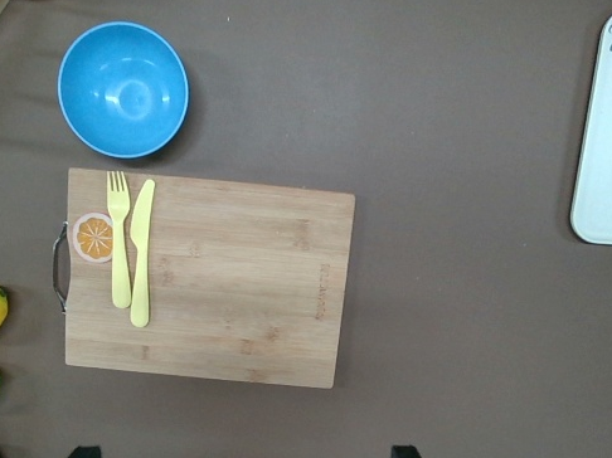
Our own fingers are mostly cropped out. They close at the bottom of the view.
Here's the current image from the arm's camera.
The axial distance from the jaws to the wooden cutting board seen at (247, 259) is 41.2 centimetres.
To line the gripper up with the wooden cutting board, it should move 2.7 centimetres left and 4.1 centimetres up.
